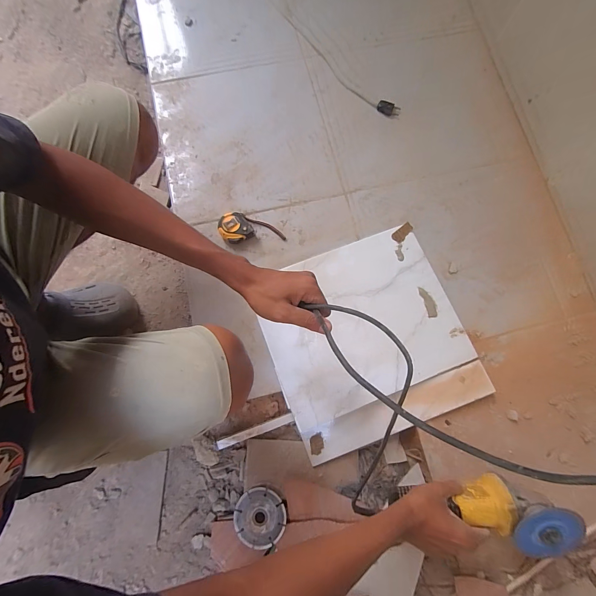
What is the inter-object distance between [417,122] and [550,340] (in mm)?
615

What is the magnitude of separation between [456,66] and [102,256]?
112.5cm

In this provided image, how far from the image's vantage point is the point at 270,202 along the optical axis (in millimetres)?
710

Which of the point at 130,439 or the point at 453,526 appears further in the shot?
the point at 453,526

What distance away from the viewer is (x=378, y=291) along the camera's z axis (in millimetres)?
653

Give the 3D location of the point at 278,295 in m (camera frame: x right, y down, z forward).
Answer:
(-0.024, -0.003, 0.377)

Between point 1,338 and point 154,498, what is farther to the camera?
point 154,498

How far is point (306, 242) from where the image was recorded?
68.3cm

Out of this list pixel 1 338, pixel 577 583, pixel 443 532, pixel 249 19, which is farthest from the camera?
pixel 249 19

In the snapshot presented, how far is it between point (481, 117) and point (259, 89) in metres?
0.59

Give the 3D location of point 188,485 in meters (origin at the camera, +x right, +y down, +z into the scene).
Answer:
(-0.221, 0.380, 0.603)

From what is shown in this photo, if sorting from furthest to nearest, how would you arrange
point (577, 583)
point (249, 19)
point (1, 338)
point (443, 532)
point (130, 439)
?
point (249, 19)
point (577, 583)
point (443, 532)
point (130, 439)
point (1, 338)

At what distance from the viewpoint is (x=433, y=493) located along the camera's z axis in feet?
1.55

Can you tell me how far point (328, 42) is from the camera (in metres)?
0.82

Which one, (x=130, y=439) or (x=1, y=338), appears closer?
(x=1, y=338)

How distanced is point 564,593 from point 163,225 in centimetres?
92.6

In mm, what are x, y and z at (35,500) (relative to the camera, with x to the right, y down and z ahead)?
(-525, 404, 596)

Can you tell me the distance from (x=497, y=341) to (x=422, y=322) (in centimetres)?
17.5

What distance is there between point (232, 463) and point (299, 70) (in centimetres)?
95.8

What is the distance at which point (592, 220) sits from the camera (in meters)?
0.66

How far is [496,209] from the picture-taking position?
718mm

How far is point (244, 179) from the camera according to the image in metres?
0.72

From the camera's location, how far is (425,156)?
0.75 meters
